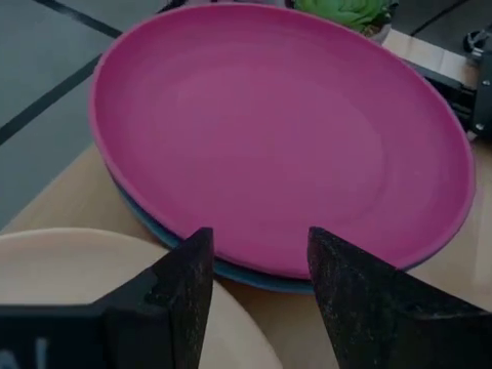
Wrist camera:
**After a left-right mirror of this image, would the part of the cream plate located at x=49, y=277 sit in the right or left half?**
right

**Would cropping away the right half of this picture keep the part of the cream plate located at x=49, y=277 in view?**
yes

